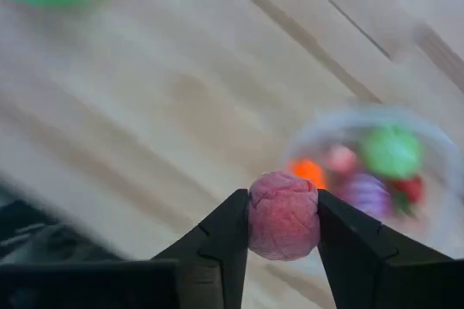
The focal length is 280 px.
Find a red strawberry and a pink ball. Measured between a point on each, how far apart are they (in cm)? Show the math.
Red strawberry: pixel (412, 185), depth ≈ 26.7 cm
Pink ball: pixel (283, 220), depth ≈ 8.8 cm
Difference across the image ≈ 13.9 cm
Depth difference = 26.7 − 8.8 = 17.9 cm
Total distance = √(difference across the image² + depth difference²) = √(13.9² + 17.9²) = 22.7 cm
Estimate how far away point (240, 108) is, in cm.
28.8
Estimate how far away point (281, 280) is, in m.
0.353
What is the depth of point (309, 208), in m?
0.092
